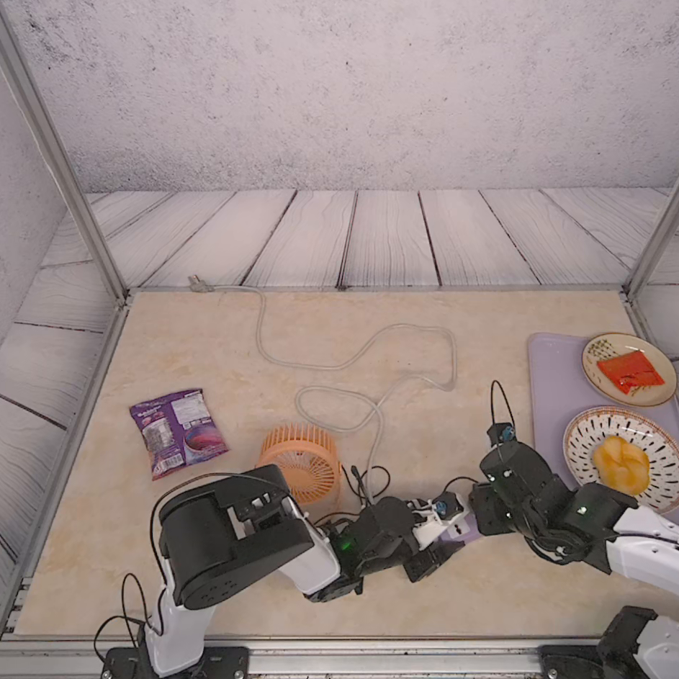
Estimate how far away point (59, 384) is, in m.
1.039
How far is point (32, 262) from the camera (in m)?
0.956
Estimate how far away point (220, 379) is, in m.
1.089
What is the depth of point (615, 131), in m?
0.988
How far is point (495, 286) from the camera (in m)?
1.265
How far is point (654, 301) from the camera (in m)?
1.215
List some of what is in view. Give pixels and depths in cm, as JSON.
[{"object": "red food piece", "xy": [630, 371], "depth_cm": 105.9}, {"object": "purple snack bag", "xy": [180, 430], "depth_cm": 97.4}, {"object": "grey power strip cord", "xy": [323, 402], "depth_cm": 104.5}, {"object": "plate with red food", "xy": [628, 370], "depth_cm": 105.9}]
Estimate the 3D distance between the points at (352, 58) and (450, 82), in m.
0.170
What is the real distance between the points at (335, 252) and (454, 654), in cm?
77.5
